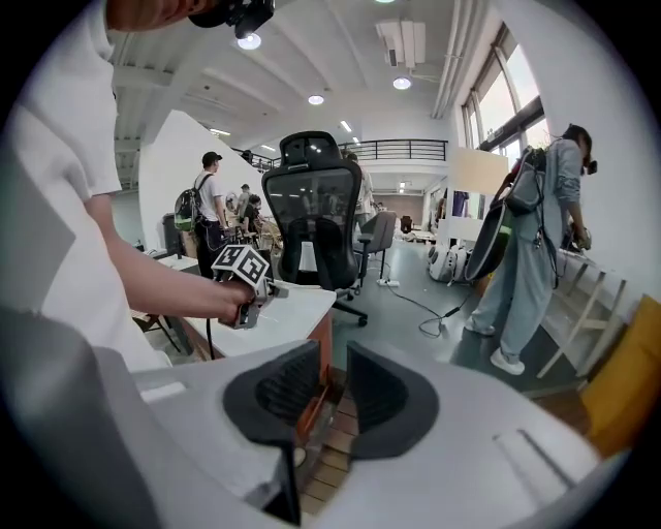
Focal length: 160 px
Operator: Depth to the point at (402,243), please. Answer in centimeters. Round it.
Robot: 415
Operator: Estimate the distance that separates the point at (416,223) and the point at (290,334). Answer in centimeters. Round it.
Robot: 634
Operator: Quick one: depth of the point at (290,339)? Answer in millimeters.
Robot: 403
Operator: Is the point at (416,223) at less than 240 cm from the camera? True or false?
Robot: false
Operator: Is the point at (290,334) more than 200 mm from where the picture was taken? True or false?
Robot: true
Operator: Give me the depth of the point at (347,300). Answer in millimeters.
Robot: 1475
